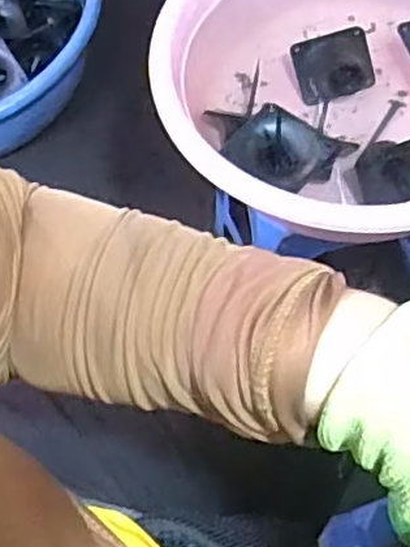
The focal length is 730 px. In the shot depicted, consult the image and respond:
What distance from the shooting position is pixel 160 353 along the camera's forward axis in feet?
0.942

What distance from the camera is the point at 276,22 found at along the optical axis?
2.898 ft

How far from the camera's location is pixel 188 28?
0.805m

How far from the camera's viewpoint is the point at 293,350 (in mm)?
253

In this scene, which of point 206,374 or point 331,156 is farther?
point 331,156

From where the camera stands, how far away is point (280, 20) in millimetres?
884

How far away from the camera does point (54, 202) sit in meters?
0.333

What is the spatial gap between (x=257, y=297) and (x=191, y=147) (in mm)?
446

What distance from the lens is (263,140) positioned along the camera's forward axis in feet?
2.545

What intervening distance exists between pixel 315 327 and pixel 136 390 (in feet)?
0.292

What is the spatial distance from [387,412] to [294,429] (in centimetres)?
3.9

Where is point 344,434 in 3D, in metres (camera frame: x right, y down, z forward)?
(0.046, 0.052, 0.245)

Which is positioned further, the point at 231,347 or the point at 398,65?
the point at 398,65

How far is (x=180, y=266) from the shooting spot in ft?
0.953

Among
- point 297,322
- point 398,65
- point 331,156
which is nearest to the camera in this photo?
point 297,322

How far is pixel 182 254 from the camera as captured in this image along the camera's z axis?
29.4 centimetres

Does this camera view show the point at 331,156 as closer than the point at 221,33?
Yes

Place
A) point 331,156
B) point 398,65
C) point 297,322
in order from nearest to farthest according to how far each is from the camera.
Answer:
point 297,322 → point 331,156 → point 398,65

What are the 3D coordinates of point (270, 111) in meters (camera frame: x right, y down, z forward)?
(0.071, -0.176, 0.779)

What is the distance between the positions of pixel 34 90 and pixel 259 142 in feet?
2.016

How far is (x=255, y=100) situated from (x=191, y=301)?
60.8 cm

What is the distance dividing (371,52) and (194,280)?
66.4 centimetres

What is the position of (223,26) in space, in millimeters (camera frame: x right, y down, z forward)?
(22, -297, 860)
